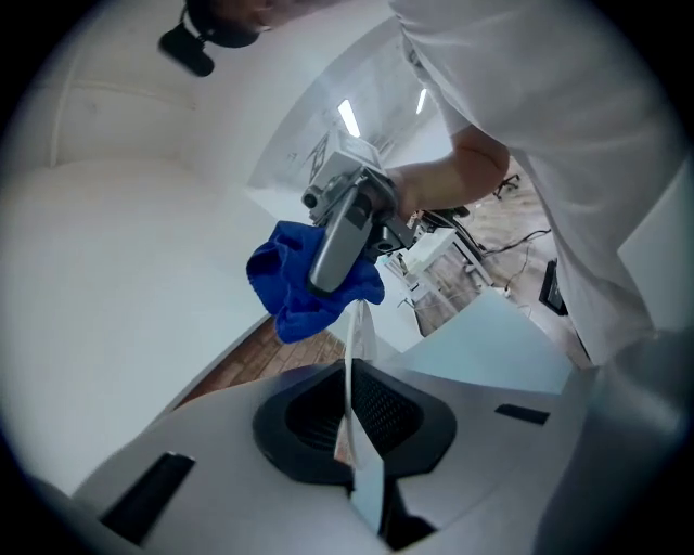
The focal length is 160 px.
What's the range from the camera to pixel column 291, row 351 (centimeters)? Approximately 71 cm
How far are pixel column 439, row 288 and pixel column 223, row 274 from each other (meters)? Approximately 2.65 m
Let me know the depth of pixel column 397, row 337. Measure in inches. Approximately 40 in
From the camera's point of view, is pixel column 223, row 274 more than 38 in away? No
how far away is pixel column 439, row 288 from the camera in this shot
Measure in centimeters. Approximately 237 cm
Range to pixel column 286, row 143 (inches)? Approximately 34 in
